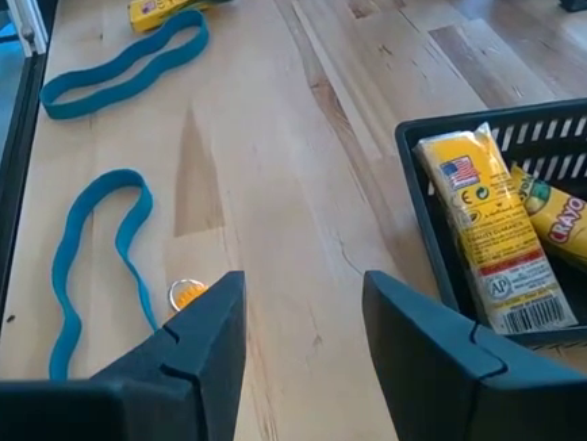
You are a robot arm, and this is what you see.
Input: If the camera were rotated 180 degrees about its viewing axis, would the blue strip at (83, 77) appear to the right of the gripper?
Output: yes
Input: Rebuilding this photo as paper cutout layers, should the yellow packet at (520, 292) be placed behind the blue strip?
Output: no
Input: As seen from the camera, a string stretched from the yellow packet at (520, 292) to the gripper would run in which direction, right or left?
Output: left
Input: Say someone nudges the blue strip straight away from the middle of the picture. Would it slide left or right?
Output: left
